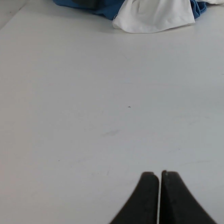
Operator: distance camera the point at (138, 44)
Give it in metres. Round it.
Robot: Roughly 0.51 metres.
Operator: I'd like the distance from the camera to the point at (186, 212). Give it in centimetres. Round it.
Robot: The point at (186, 212) sits about 8 centimetres away.
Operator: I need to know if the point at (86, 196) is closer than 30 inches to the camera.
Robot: Yes
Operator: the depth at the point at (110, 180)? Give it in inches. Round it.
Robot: Around 11 inches.
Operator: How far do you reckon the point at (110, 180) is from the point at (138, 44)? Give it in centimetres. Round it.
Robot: It comes to 28 centimetres.
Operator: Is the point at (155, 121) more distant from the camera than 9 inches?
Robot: Yes
